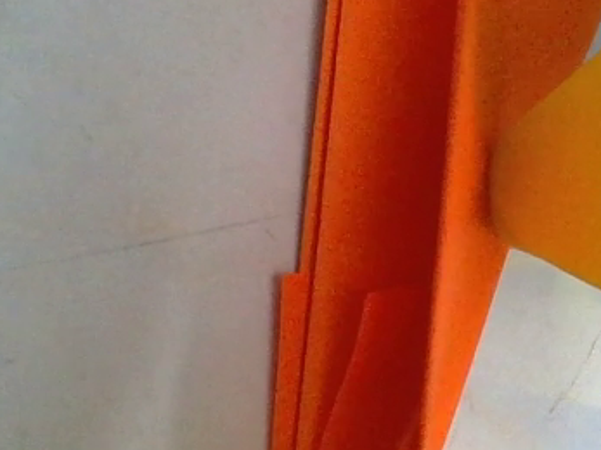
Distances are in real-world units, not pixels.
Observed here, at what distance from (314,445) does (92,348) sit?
0.033m

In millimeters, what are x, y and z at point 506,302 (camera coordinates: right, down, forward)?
(38, 14, 120)

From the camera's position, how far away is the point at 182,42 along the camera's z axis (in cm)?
6.9

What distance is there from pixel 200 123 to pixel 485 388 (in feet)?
0.246

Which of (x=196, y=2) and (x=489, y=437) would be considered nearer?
(x=196, y=2)

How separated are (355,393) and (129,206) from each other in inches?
1.54

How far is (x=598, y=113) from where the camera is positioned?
3.03 inches

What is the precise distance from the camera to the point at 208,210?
0.239 ft

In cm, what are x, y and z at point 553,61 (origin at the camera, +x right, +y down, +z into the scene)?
(4.5, -2.9, 11.9)

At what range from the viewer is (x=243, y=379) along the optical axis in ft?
0.255

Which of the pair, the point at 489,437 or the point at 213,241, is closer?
the point at 213,241

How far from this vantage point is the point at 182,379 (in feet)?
0.236

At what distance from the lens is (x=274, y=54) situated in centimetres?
7.8

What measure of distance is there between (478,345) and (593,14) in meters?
0.071

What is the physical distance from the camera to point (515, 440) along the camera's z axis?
0.130 m

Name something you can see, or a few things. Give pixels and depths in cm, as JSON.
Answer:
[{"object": "paper", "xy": [392, 144], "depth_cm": 9.0}, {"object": "white table", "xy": [45, 319], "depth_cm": 6.1}]

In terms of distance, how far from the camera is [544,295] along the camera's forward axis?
133 millimetres

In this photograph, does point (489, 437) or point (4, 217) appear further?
point (489, 437)
